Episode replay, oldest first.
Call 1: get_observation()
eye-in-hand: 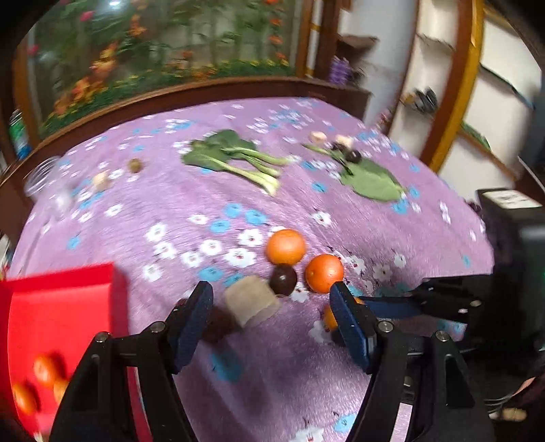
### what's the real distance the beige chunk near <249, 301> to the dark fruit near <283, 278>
3.6 cm

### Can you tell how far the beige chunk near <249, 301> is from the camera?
14.0 cm

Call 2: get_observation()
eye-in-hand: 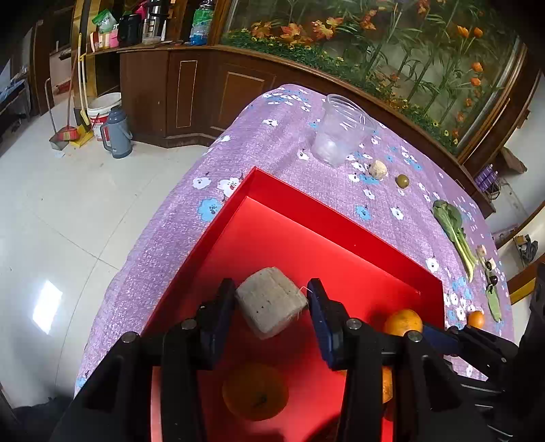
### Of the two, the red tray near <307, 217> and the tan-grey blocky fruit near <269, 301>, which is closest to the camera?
the tan-grey blocky fruit

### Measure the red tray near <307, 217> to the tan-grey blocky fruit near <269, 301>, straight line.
9.1 cm

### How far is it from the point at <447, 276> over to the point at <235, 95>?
129.5 cm

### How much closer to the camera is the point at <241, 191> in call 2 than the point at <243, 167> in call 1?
13.9 cm

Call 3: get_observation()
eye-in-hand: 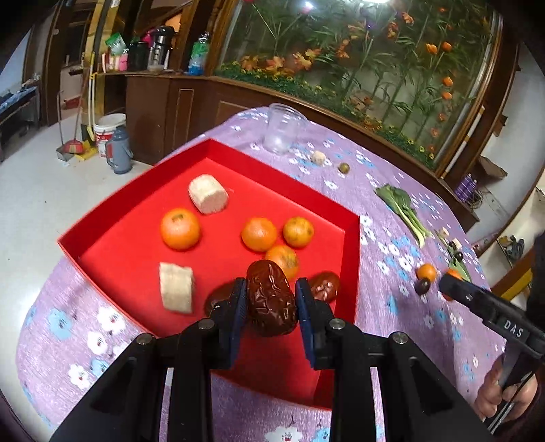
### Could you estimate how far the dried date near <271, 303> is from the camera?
10.1 cm

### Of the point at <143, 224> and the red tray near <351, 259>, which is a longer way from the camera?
the red tray near <351, 259>

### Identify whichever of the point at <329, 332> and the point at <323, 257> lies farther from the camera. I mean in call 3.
the point at <323, 257>

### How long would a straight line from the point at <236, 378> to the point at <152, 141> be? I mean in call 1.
42.9 cm

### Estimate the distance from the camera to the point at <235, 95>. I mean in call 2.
105.2 cm

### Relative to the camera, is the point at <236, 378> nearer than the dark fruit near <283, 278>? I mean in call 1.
yes

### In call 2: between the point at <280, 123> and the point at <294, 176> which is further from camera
the point at <280, 123>

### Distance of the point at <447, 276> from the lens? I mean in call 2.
23.0 cm

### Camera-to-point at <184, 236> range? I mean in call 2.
15.2 cm

